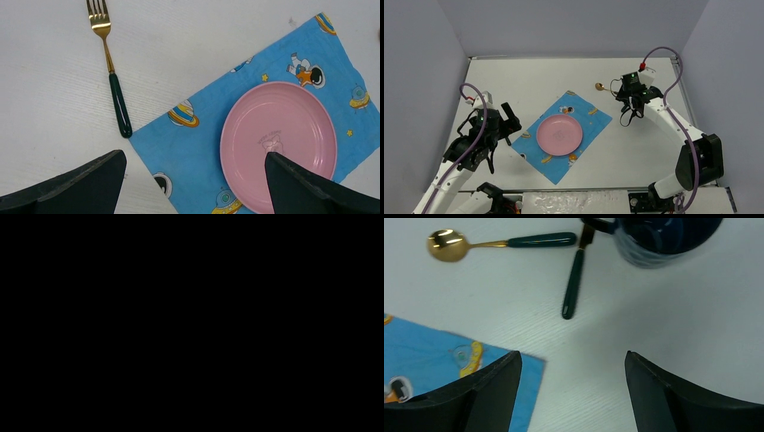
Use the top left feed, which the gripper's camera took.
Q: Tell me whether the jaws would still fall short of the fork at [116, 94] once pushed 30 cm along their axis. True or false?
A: false
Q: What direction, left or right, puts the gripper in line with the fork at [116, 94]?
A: left
